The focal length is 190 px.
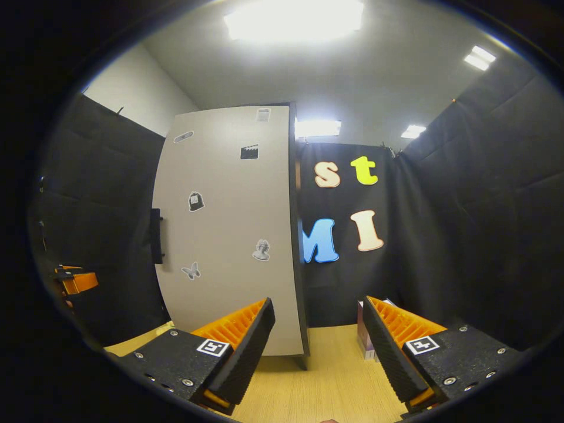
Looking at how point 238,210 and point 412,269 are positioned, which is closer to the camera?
point 238,210

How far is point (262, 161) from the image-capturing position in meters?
0.41

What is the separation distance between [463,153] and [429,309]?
859 millimetres

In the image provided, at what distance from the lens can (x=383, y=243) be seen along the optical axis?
955 mm

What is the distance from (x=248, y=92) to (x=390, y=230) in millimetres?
2341

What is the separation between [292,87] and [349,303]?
2494 mm

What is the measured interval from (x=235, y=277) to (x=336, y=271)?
70.6cm

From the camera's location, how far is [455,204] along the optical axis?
55.5cm

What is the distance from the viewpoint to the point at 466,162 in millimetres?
460

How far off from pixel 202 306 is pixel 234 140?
456mm

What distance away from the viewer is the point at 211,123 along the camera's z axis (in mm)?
437

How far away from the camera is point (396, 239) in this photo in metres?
0.94

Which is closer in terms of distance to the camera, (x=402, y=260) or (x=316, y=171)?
(x=402, y=260)

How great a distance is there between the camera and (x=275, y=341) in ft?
1.15

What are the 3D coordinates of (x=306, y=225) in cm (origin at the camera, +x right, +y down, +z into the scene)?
(13.6, 9.2, 104.0)

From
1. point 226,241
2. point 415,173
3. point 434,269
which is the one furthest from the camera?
point 415,173

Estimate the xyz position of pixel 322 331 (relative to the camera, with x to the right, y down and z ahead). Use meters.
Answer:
(0.143, 0.578, 0.633)

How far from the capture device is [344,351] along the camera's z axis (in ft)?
1.44

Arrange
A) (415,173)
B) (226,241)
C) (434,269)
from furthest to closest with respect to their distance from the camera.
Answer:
(415,173), (434,269), (226,241)

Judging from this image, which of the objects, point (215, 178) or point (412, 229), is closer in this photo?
point (215, 178)

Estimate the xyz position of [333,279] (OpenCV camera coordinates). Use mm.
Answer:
(262, 413, 912)

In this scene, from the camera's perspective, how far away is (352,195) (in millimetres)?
1100

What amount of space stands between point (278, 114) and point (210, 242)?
394 mm
